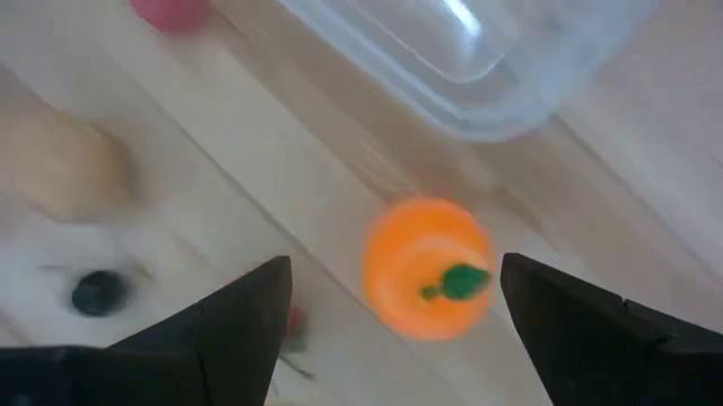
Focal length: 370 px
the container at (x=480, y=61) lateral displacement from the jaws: 0.039 metres to the right
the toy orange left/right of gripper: right
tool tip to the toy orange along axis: 0.017 metres
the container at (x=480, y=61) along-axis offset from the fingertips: 0.072 metres
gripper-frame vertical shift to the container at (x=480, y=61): 0.059 metres up
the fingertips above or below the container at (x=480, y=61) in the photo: below
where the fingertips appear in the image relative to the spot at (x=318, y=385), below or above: above
